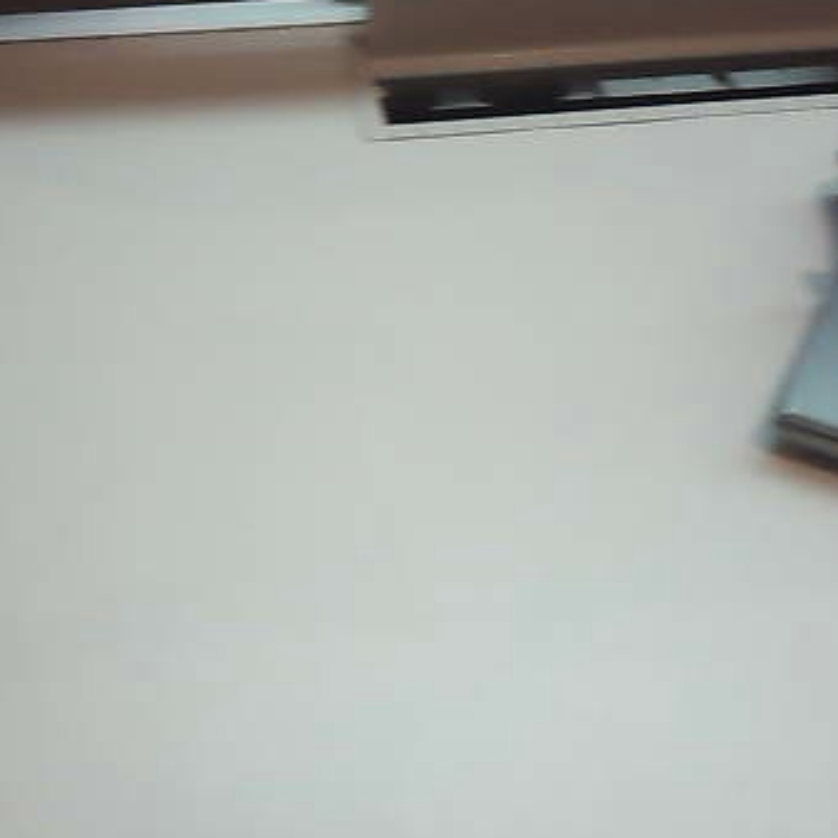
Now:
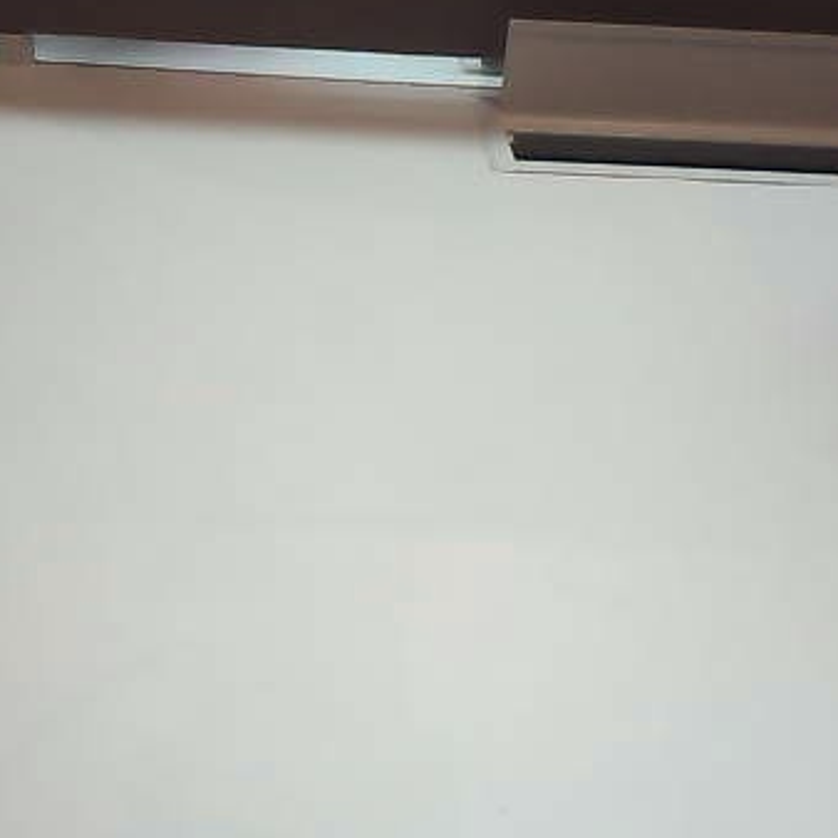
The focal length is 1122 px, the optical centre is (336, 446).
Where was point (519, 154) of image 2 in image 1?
[390, 116]
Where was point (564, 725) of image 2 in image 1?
out of view
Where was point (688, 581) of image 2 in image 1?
[569, 661]
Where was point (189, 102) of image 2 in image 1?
[40, 88]
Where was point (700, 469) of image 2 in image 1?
[580, 516]
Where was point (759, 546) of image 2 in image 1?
[638, 607]
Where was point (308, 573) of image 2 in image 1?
[196, 710]
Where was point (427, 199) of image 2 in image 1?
[298, 191]
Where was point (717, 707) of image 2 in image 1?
[599, 814]
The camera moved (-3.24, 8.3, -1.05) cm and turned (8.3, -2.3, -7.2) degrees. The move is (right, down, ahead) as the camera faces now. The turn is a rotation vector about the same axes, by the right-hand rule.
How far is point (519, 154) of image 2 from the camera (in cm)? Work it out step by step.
Match in image 1: (390, 116)
Lens distortion: small
With the camera's turn undone = (390, 116) rotated by (-8.3, 2.3, 7.2) degrees = (463, 297)
Shift in y = 297 − 154 = 143 px
Pixels from centre = 297 − 446 = -149 px
Depth = (focal length × move down − pixels from centre × move ahead) / shift = (1122 × 8.3 − (-149) × (-1.05)) / 143 = (9312.6 − 156.45) / 143 = 9156.15 / 143 = 64.0 cm
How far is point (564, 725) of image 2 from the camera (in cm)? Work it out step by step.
Match in image 1: out of view, so can't triangulate
Depth by eye ≈ 28.7 cm
